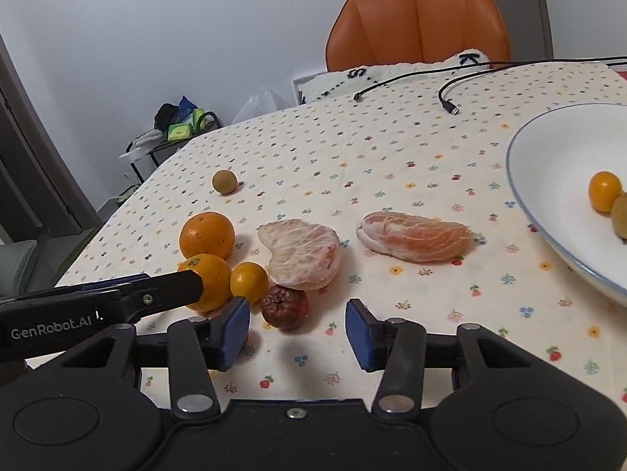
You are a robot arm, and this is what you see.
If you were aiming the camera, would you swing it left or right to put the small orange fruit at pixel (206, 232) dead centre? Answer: left
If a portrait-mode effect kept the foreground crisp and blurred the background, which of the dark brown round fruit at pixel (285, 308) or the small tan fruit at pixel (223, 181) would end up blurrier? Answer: the small tan fruit
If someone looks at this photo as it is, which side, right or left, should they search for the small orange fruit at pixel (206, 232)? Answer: left
